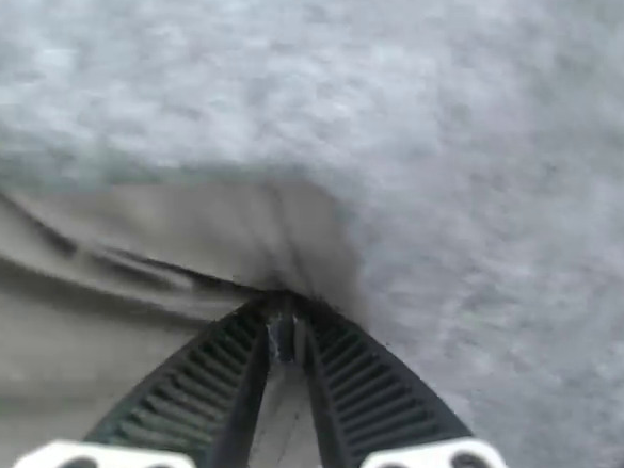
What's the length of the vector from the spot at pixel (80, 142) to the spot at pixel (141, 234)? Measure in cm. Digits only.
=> 2.6
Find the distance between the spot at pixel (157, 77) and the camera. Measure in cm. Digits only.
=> 11.5
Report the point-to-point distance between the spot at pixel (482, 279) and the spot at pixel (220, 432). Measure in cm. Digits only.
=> 8.3
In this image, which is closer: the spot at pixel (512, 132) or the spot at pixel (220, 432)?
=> spot at pixel (220, 432)
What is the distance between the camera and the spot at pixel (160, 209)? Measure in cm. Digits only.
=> 12.0
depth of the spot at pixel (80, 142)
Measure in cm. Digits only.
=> 11.2
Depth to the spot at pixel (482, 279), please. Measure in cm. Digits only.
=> 13.4
